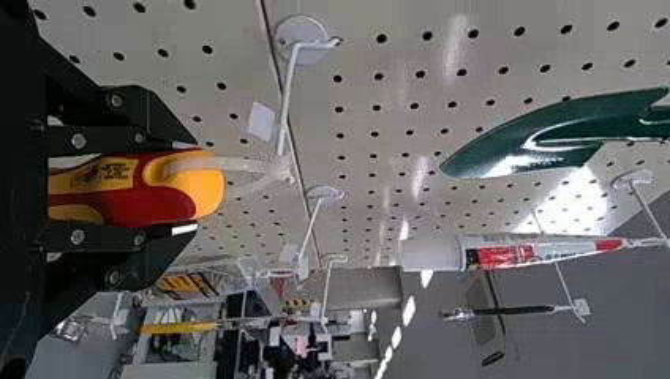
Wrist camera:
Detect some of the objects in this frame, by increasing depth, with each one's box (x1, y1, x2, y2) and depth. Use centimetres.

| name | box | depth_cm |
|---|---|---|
| metal pegboard hook | [275, 16, 343, 156] | 21.5 |
| white sealant tube | [403, 234, 665, 272] | 30.7 |
| metal pegboard hook | [297, 185, 346, 264] | 36.0 |
| metal pegboard hook | [612, 169, 670, 251] | 36.6 |
| metal pegboard hook | [531, 210, 589, 324] | 46.2 |
| metal pegboard hook | [319, 254, 348, 328] | 50.9 |

